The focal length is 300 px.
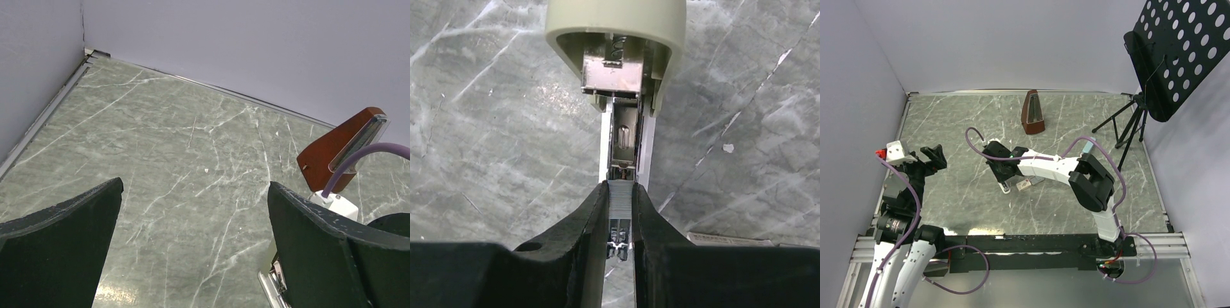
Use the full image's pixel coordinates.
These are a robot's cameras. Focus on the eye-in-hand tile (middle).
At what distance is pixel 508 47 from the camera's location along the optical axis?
0.170m

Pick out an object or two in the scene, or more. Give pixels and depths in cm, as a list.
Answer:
- grey staple strip [621,199]: 15.0 cm

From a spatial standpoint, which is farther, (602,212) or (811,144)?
(811,144)

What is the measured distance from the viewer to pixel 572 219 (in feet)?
0.322

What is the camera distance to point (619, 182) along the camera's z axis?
0.147 m

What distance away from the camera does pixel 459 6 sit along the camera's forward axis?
0.165 m

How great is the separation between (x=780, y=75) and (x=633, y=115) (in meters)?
0.088

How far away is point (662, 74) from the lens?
111 mm

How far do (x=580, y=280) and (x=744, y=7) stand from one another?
15.1 cm

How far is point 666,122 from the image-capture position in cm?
17.5

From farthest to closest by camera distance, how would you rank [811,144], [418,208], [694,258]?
[418,208] > [811,144] > [694,258]

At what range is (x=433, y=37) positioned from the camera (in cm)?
17.3

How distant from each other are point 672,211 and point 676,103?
0.070 m

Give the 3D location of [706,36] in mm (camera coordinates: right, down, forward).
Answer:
(48, -61, 157)

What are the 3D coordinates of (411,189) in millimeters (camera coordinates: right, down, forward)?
(-136, 23, 209)

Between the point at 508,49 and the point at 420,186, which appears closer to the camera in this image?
the point at 508,49

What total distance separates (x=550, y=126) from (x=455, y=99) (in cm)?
5.8

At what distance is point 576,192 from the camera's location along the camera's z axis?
0.645 feet
